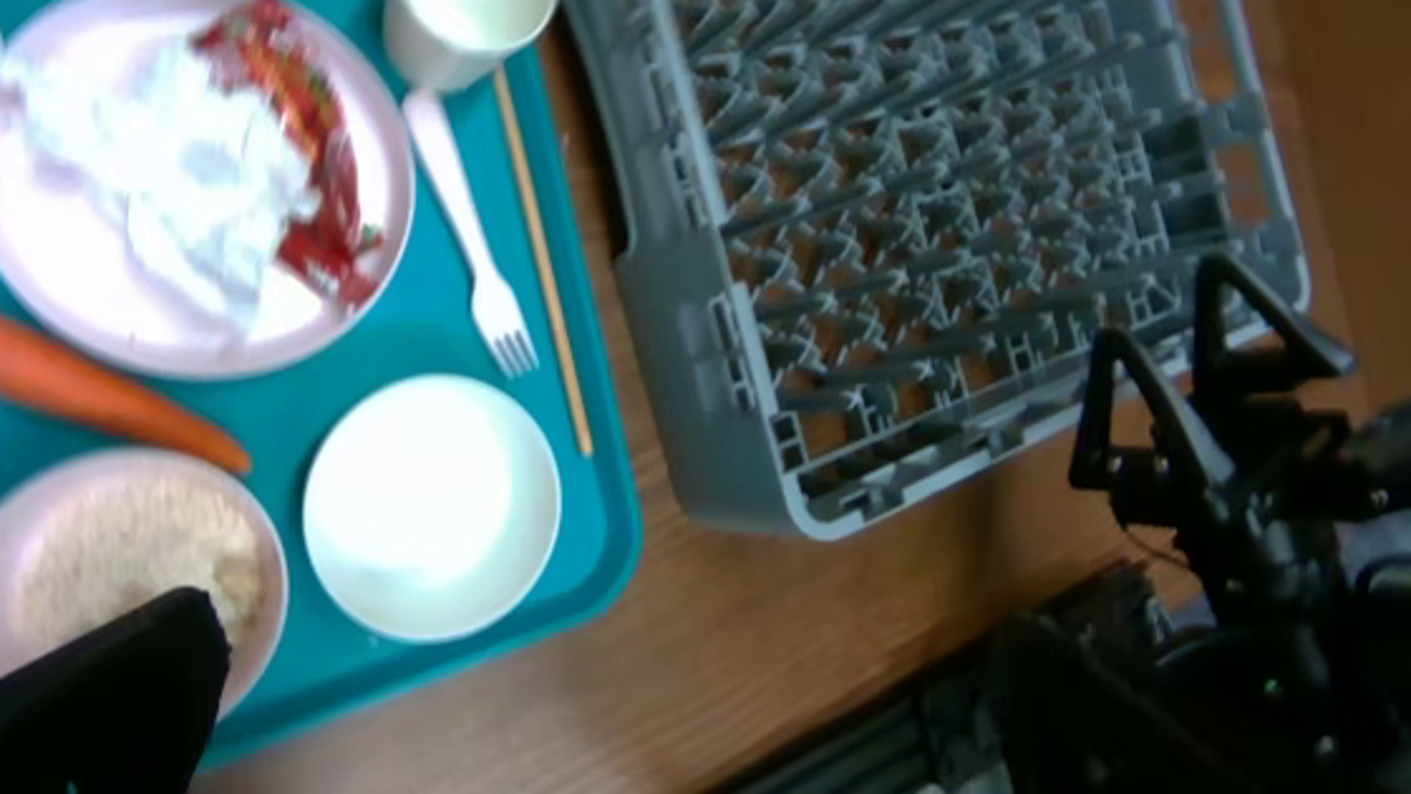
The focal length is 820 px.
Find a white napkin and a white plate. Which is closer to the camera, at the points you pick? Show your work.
White napkin: at (180, 149), depth ≈ 34.8 cm
White plate: at (432, 487), depth ≈ 42.1 cm
Compare the depths: 34.8 < 42.1
Answer: white napkin
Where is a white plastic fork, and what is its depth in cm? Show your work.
Location: (497, 316)
Edges: (413, 95), (520, 375)
Apparent span = √((520 - 413)² + (375 - 95)²) = 300 px
True span ≈ 15.8 cm
Depth = focal length × true span / apparent span = 820 × 15.8 / 300 = 43.2 cm
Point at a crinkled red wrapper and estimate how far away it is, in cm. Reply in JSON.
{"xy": [250, 46], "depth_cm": 35.3}
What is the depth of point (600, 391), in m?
0.45
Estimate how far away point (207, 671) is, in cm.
9.3
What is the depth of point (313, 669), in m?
0.39
